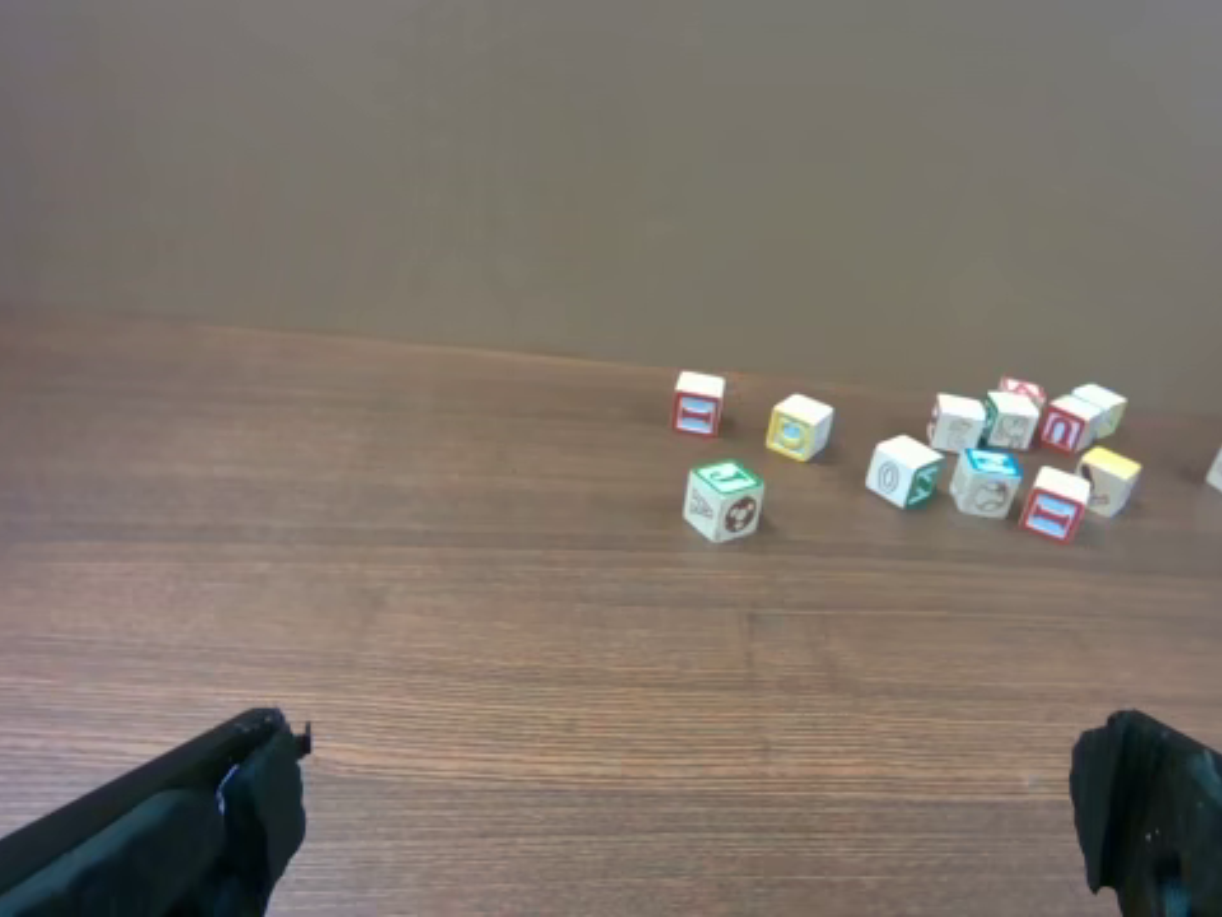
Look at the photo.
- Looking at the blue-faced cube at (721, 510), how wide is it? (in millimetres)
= 40
